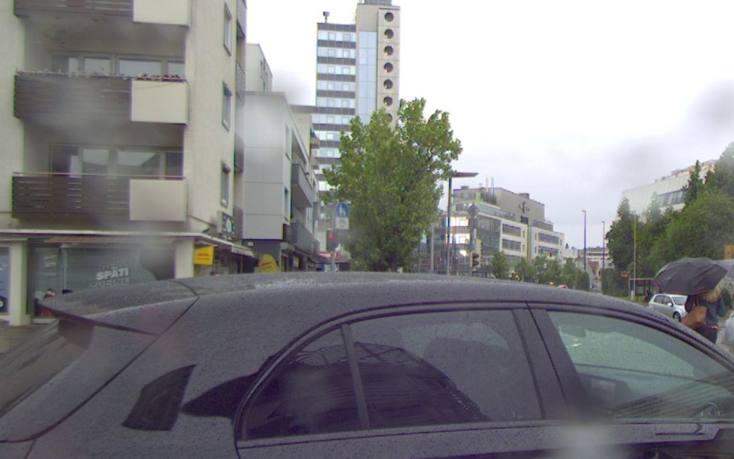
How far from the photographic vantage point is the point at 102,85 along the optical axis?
896 inches

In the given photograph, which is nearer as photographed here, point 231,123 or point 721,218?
point 231,123

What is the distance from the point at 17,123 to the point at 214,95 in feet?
20.8

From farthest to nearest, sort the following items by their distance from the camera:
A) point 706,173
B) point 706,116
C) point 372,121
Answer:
point 706,173
point 372,121
point 706,116

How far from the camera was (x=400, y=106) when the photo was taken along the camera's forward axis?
32.6 m

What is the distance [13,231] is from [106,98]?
15.5 ft

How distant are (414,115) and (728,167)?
38.1m

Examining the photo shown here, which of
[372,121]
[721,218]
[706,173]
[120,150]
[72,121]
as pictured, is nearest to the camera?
[72,121]

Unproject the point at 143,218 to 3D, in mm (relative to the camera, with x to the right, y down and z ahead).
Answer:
(-6460, -272, 23040)

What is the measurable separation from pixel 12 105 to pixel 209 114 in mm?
5792

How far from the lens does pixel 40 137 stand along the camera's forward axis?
2457 centimetres

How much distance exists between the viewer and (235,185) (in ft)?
108

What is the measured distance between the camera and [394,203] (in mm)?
30809

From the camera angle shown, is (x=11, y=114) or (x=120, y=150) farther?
(x=120, y=150)

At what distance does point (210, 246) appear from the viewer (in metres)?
26.5

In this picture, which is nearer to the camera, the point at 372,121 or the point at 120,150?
the point at 120,150

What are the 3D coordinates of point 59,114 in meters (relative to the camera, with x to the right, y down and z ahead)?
(-8.83, -3.20, 23.33)

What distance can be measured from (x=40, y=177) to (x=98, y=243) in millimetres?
2309

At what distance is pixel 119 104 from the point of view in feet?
75.1

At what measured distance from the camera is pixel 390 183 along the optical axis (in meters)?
30.3

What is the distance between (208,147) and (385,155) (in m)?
8.23

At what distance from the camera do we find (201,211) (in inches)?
978

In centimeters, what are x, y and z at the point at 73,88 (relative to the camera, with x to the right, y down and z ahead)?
(-823, -384, 2280)
